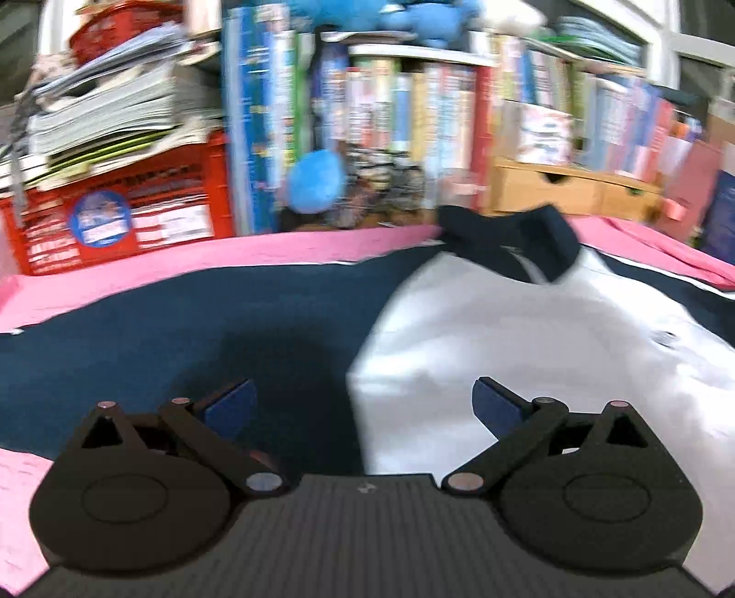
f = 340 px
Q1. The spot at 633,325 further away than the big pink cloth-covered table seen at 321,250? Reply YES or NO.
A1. NO

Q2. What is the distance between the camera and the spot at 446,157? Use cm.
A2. Approximately 47.2cm

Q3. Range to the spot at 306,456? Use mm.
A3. Approximately 165mm

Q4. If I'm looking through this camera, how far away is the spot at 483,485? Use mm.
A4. Approximately 58mm

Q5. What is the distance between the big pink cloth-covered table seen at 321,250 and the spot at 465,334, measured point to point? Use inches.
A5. Approximately 7.7in

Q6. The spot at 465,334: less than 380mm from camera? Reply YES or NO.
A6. YES

